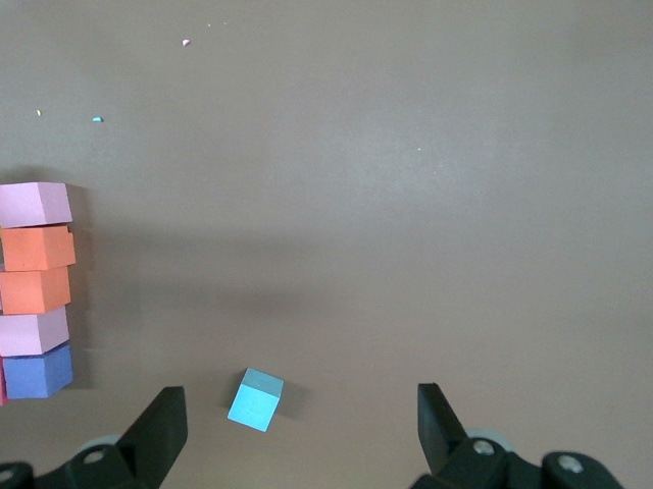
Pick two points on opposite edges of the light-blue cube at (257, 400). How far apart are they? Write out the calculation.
Actual size ~ 6.0 cm
Edge pixels: (238, 392), (276, 408)
Size in pixels = sqrt((276 - 238)**2 + (408 - 392)**2) = 41 px
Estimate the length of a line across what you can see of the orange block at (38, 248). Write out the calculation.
Actual size ~ 5.8 cm
Edge pixels: (37, 228), (39, 269)
Size in pixels = sqrt((39 - 37)**2 + (269 - 228)**2) = 41 px
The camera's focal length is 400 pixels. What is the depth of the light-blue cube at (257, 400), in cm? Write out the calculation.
Distance from the camera = focal length * actual size / size in pixels = 400 * 6.0 / 41 = 58.5 cm
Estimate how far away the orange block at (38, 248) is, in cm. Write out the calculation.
Distance from the camera = focal length * actual size / size in pixels = 400 * 5.8 / 41 = 56.6 cm
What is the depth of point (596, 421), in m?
0.64
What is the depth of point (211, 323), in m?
0.62
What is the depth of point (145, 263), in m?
0.61
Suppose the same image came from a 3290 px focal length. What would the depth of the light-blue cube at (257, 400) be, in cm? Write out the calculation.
Distance from the camera = focal length * actual size / size in pixels = 3290 * 6.0 / 41 = 481.5 cm
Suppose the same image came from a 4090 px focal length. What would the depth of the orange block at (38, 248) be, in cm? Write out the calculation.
Distance from the camera = focal length * actual size / size in pixels = 4090 * 5.8 / 41 = 578.6 cm
